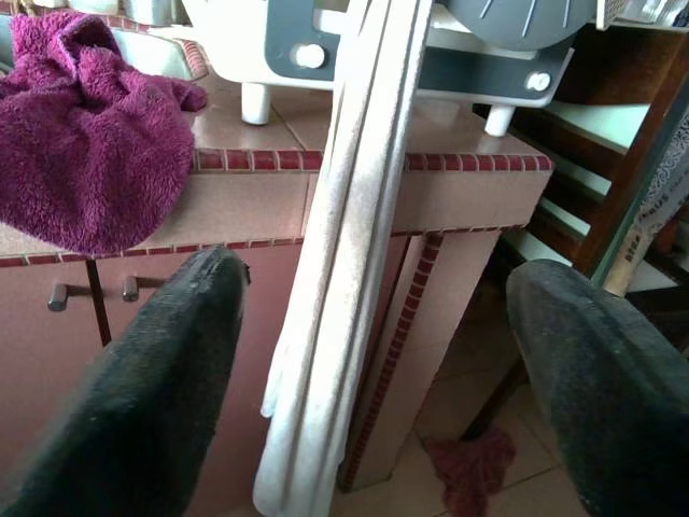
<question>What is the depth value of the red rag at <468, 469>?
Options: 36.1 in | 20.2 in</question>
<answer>36.1 in</answer>
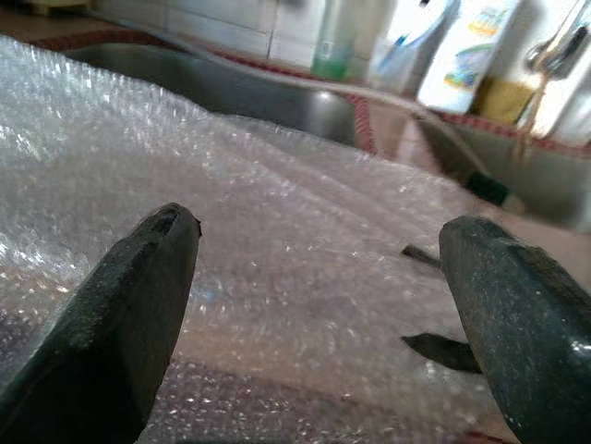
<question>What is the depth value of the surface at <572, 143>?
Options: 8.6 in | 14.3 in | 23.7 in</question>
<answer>23.7 in</answer>
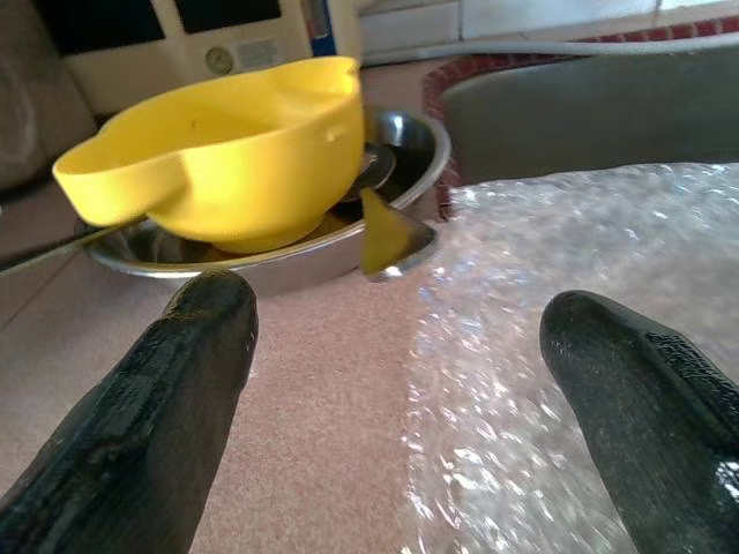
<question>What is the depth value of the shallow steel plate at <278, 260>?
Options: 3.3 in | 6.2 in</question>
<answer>6.2 in</answer>
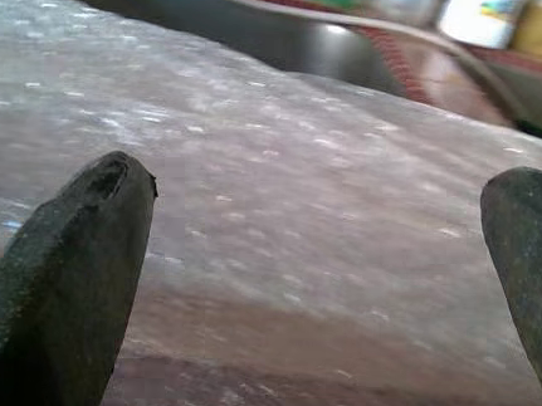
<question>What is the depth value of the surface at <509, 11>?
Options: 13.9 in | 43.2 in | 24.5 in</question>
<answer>24.5 in</answer>
